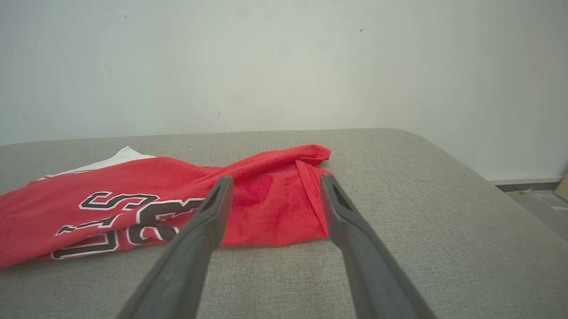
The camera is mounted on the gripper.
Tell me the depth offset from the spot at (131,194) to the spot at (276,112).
39.2cm
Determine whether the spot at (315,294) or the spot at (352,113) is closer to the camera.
The spot at (315,294)
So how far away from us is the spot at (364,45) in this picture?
53.3cm
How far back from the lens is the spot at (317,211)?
21.9cm
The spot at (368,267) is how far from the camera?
6.5cm
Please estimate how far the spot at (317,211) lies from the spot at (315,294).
7.5cm
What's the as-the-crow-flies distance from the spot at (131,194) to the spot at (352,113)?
56.3cm
